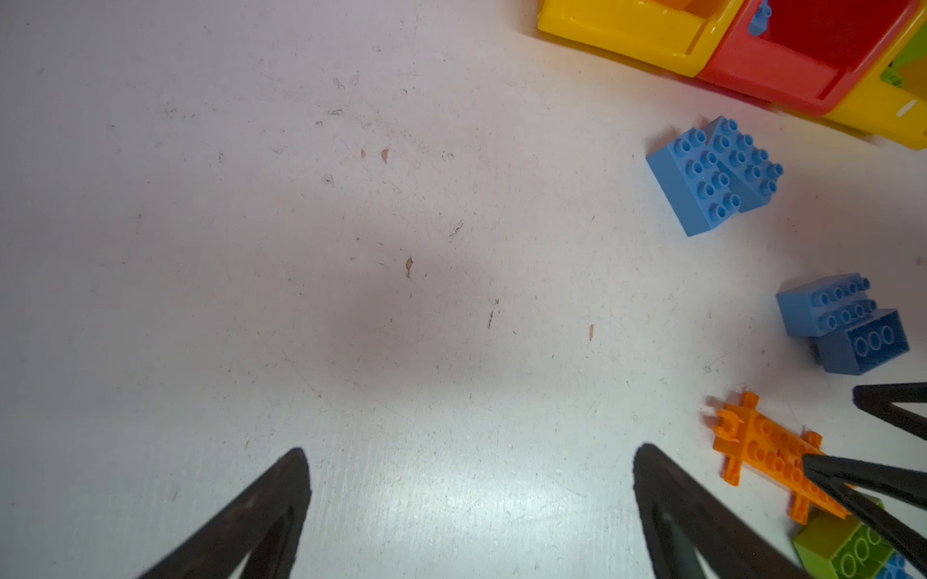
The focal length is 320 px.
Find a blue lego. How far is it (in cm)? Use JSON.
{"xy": [683, 163], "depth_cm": 22.2}
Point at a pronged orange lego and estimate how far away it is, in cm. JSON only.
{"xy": [754, 441], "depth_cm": 21.5}
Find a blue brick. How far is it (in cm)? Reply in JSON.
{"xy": [825, 304], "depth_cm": 23.5}
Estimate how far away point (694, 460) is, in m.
0.217
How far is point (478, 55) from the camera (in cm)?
21.4
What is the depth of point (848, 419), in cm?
25.6
